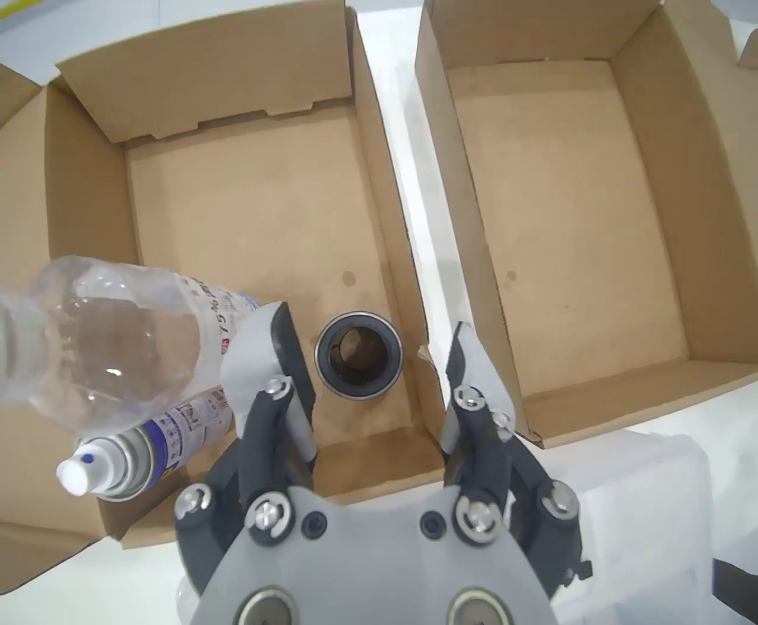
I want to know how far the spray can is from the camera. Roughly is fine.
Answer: 119 mm
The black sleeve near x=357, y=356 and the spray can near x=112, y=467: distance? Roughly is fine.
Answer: 157 mm
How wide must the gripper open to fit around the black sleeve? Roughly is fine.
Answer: 50 mm
